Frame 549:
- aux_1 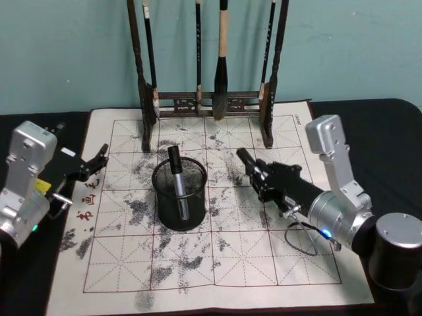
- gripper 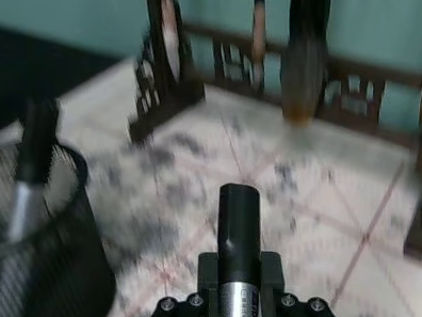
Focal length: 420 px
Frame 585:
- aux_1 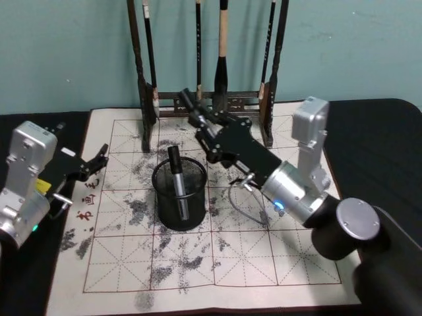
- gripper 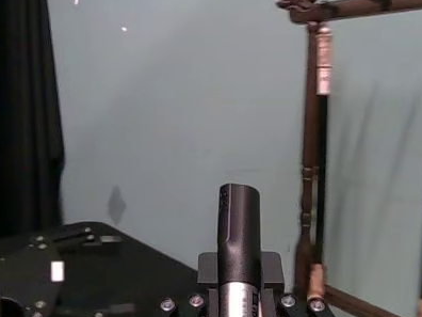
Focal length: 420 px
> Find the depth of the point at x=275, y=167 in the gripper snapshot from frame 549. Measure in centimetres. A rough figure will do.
29 cm
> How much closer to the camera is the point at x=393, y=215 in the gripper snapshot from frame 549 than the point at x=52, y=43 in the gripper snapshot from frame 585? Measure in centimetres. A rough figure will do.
68 cm
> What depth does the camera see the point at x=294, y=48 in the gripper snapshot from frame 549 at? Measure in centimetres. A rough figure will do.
27 cm
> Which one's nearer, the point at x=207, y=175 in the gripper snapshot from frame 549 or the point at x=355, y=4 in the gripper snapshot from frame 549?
The point at x=207, y=175 in the gripper snapshot from frame 549
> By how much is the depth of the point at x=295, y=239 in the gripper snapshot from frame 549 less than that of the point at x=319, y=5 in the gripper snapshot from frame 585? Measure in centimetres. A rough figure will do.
9 cm
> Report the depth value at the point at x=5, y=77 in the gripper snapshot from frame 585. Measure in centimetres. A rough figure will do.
90 cm
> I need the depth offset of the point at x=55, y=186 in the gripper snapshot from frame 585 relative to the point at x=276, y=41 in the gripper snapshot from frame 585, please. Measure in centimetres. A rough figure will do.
45 cm
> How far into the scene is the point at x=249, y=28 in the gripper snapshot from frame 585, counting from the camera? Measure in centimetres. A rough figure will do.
54 cm
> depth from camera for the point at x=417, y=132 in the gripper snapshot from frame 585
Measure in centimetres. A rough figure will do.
40 cm
